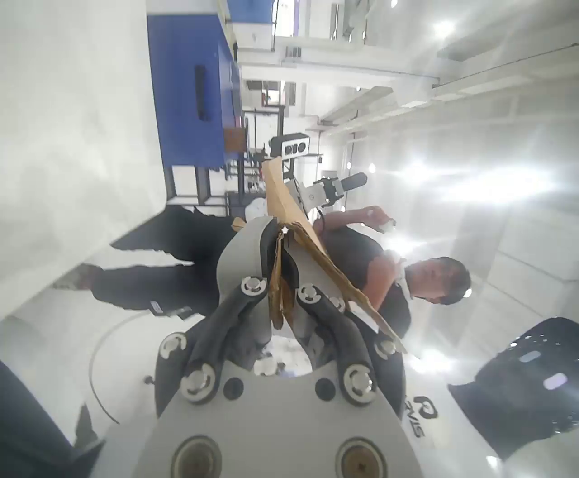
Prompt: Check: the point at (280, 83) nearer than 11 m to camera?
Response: Yes

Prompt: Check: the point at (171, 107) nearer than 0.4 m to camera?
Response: No

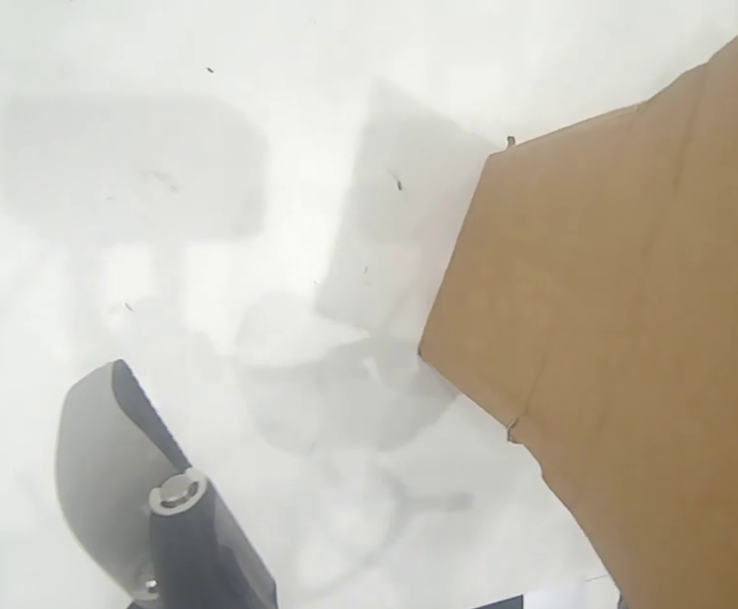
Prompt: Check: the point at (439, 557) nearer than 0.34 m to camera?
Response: Yes

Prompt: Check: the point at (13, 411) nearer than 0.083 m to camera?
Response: No

